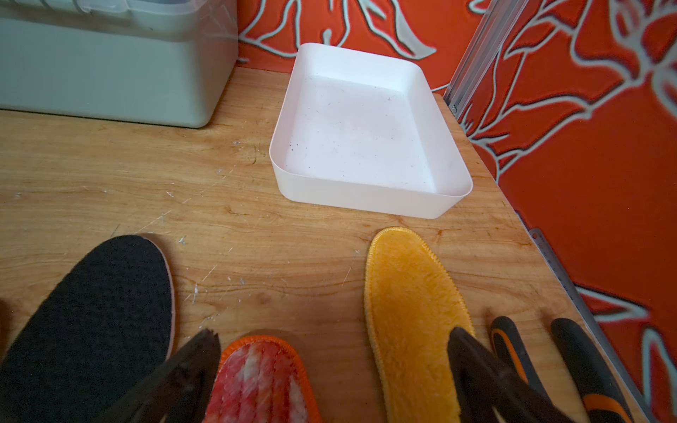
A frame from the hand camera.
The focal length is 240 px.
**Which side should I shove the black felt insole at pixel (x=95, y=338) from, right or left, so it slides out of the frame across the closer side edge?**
right

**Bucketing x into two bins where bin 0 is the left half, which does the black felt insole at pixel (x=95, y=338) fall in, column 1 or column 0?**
column 0

